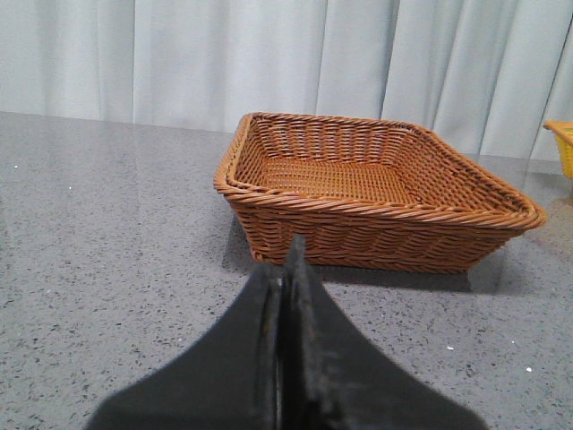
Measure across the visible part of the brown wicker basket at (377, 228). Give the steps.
Actual size ~ 24.2 cm
Edge pixels: (214, 184), (535, 203)
Apparent size = sqrt((535 - 214)**2 + (203 - 184)**2) = 322 px
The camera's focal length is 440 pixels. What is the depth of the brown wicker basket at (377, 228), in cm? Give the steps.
Distance from the camera = focal length * actual size / apparent size = 440 * 24.2 / 322 = 33.1 cm
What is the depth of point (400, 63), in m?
0.733
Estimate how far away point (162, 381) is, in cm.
6.0
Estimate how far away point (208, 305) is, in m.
0.286
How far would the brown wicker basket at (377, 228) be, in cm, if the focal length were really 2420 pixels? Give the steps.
Distance from the camera = focal length * actual size / apparent size = 2420 * 24.2 / 322 = 181.9 cm
